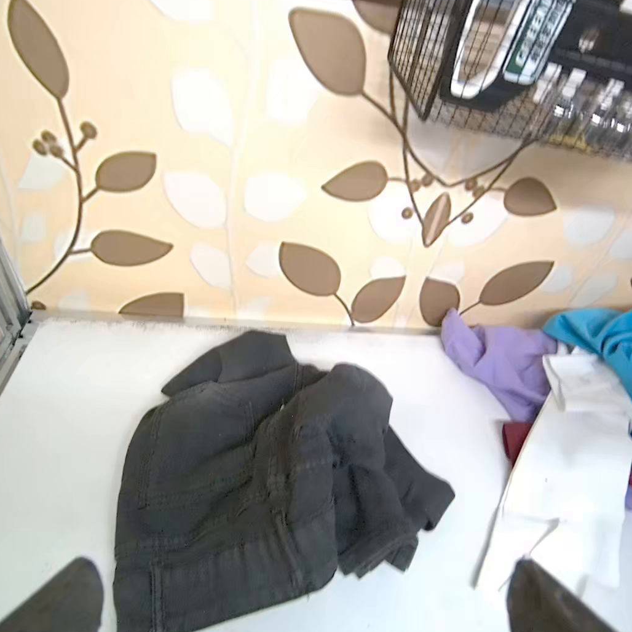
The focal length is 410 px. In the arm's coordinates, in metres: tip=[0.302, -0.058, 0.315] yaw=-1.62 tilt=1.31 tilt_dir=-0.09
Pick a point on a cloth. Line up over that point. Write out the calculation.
Cloth: pixel (276, 484)
Spot straight below the gripper: below the image
Error right in the image ≈ 0.008 m
Error up in the image ≈ 0.158 m
Image right, in the arm's axes = (cos(yaw), sin(yaw)) = (cos(-1.62), sin(-1.62)) = (-0.049, -0.999)
Image up, in the arm's axes = (-sin(yaw), cos(yaw)) = (0.999, -0.049)
Move = error right * image right + error up * image up = 0.008 * (-0.049, -0.999) + 0.158 * (0.999, -0.049) = (0.157, -0.016) m
Target = tip + move = (0.302, -0.058) + (0.157, -0.016) = (0.459, -0.074) m
Length of the move = sqrt(0.157^2 + (-0.016)^2) = 0.158 m
Already lined up (within 0.02 m)? 0.158 >= 0.02, so no
